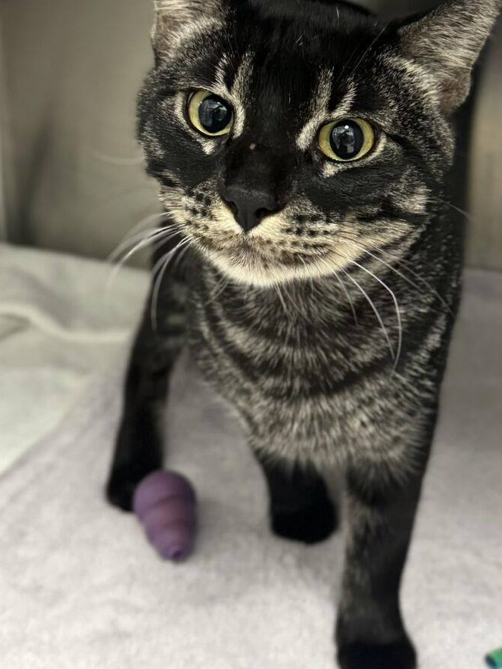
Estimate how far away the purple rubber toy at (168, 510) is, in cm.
34.1
